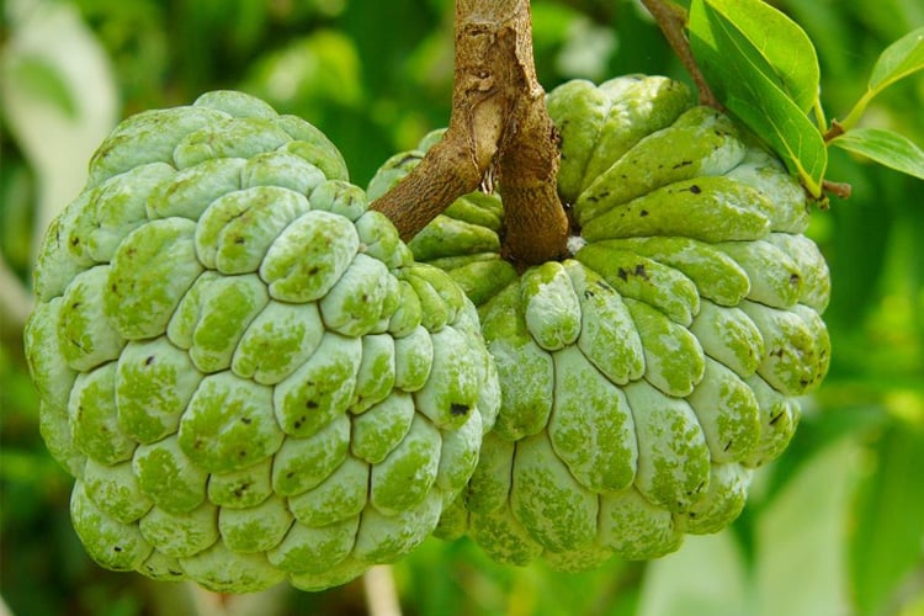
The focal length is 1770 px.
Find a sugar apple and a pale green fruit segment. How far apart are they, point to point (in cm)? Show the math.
Sugar apple: at (250, 357), depth ≈ 27.1 cm
Pale green fruit segment: at (685, 213), depth ≈ 31.6 cm
Difference in the image plane ≈ 7.6 cm
Depth difference = 31.6 − 27.1 = 4.5 cm
Straight-line distance = √(difference in the image plane² + depth difference²) = √(7.6² + 4.5²) = 8.8 cm
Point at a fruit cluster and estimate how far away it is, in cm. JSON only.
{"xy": [420, 348], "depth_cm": 28.2}
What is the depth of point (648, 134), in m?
0.335
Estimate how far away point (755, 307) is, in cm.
31.3
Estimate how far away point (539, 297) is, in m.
0.309
